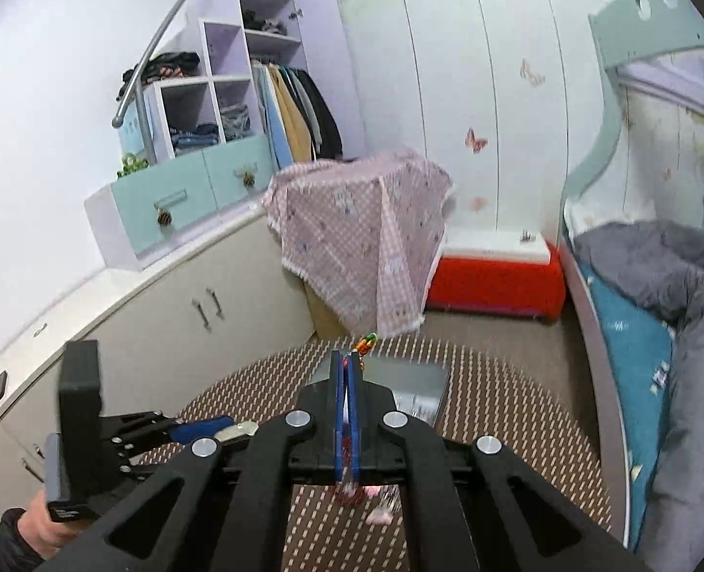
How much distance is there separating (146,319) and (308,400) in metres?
0.808

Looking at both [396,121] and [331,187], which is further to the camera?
[396,121]

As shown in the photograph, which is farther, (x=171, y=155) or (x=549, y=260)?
(x=549, y=260)

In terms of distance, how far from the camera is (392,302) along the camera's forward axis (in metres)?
1.032

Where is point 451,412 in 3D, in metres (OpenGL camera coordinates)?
(0.118, -0.148, -0.316)

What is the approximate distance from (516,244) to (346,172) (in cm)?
89.7

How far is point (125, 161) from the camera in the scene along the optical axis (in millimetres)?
804

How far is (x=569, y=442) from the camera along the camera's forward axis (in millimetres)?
234

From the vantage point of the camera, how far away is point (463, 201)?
5.017 ft

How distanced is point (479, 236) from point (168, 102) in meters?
1.570

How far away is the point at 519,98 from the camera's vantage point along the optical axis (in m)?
1.104

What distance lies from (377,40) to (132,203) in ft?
4.659

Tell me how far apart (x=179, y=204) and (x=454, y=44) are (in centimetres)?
146.1

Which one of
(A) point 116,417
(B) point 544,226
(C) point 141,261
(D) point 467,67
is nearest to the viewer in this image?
(A) point 116,417

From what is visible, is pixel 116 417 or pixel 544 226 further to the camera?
pixel 544 226

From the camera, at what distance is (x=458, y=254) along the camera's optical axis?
1.399 m

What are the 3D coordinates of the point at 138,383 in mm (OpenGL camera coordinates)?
(-593, -272, -648)

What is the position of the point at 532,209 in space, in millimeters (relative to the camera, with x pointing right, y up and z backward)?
(984, 413, -1375)

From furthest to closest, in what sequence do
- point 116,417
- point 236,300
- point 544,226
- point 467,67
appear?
point 544,226 > point 467,67 > point 236,300 > point 116,417

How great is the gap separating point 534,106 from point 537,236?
27.26 inches

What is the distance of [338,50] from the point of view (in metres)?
1.236

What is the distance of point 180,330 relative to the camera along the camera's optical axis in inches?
30.98

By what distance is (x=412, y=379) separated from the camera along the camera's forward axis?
0.325 metres
